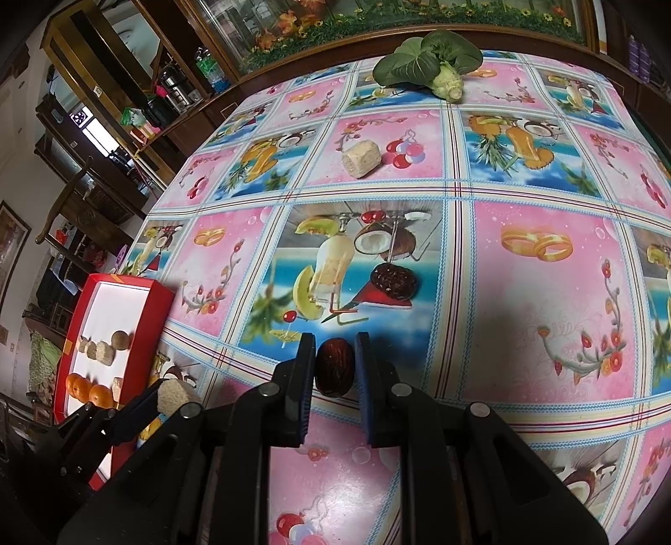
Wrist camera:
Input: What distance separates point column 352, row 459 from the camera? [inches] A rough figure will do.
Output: 4 inches
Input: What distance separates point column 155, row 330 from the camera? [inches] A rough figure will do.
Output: 8 inches
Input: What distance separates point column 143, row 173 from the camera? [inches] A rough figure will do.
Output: 64 inches
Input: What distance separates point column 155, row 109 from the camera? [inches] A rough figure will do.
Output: 42 inches
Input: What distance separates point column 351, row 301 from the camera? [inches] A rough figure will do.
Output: 6 inches
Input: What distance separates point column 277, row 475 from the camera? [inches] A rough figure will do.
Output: 5 inches
